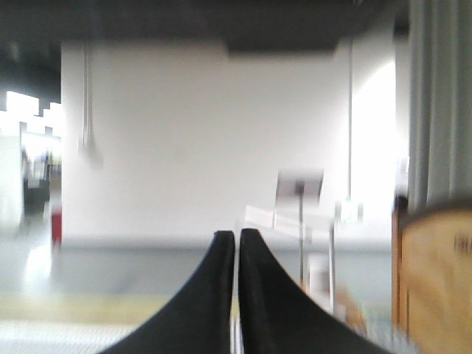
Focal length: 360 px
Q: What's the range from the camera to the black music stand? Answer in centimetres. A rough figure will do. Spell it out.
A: Two hundred fifty-seven centimetres
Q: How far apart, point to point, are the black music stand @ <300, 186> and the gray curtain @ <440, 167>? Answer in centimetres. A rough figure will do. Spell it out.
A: One hundred twenty-eight centimetres
